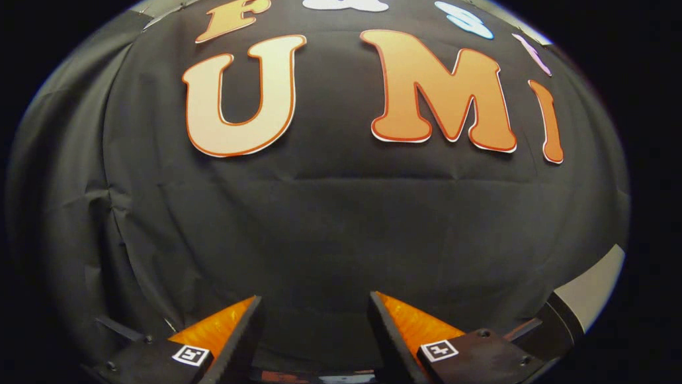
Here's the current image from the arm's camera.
Range to the spot at (200, 155)? Round it. Answer: 43 cm
whats closer to the camera the spot at (373, 87) or the spot at (217, 240) Answer: The spot at (373, 87)
At what distance from the camera does the spot at (350, 179) appear? Round it. Answer: 42 cm
what is distance between the spot at (217, 240) and the spot at (200, 155)
Round it. Answer: 24 cm
How far is the spot at (434, 82) from me, looking through this camera? Round it. Answer: 37 cm
how far apart the spot at (301, 218) and the spot at (162, 290)
Round it. Answer: 54 cm
